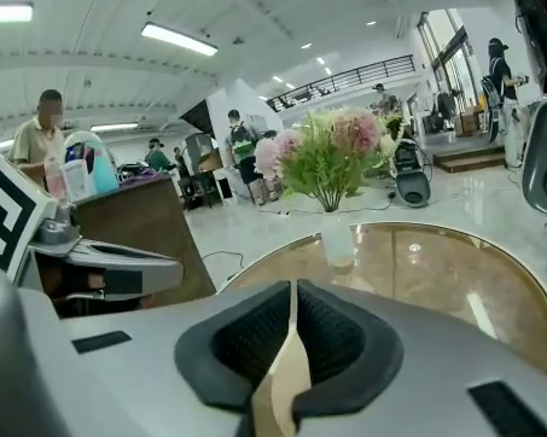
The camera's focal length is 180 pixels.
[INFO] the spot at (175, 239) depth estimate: 28.0 inches
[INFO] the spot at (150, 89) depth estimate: 113.0 inches
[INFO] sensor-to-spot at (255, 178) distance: 118.1 inches
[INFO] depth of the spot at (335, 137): 9.2 inches
